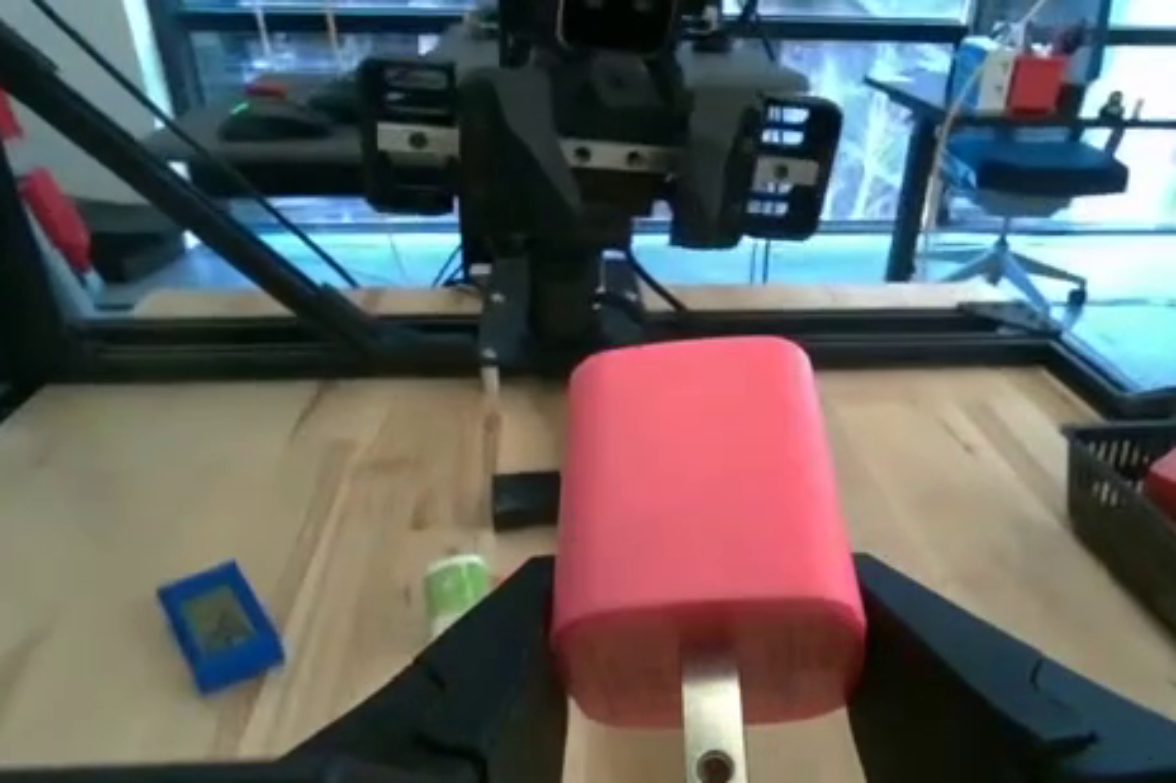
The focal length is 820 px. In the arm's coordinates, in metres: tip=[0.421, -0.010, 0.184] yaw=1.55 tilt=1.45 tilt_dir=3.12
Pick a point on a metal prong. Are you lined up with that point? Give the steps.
Metal prong: pixel (713, 715)
Where the gripper would land, going straight down: (716, 585)
Offset right in the picture ≈ -0.003 m
Offset up in the picture ≈ -0.029 m
Picture right, in the arm's axes = (cos(yaw), sin(yaw)) = (cos(1.55), sin(1.55)) = (0.021, 1.000)
Picture up, in the arm's axes = (-sin(yaw), cos(yaw)) = (-1.000, 0.021)
Move = offset right · picture right + offset up · picture up = -0.003 · (0.021, 1.000) + (-0.029) · (-1.000, 0.021) = (0.029, -0.004) m
Target = tip + move = (0.421, -0.010) + (0.029, -0.004) = (0.450, -0.014) m
Length of the move = √(0.029² + (-0.004)²) = 0.029 m
Lined up (within 0.02 m)? 0.029 ≥ 0.02, so no
